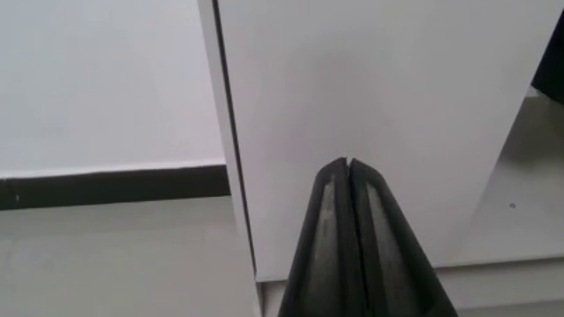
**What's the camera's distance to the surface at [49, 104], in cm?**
54.8 centimetres

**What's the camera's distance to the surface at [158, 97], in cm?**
54.9 centimetres

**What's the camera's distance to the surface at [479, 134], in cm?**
33.0 centimetres

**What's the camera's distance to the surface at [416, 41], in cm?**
27.5 centimetres

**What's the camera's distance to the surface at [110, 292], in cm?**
56.0 centimetres

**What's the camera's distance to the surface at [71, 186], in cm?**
61.7 centimetres

